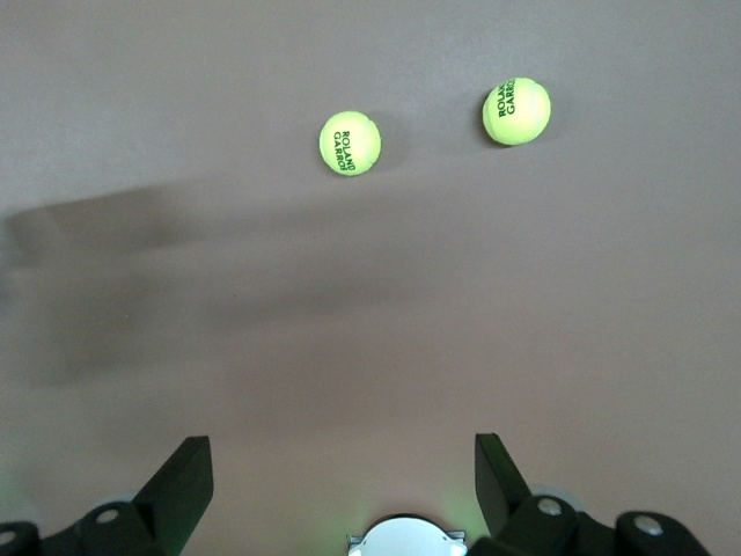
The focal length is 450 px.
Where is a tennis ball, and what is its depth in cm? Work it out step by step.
Pixel: (518, 107)
Opposite edges: (483, 111), (550, 111)
Span in pixels = 550 - 483 = 67 px
Actual span: about 6.7 cm
Distance = focal length * actual span / span in pixels = 450 * 6.7 / 67 = 45.0 cm
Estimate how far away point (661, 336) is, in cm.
57.6
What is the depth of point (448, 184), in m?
0.535
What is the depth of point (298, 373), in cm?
62.5
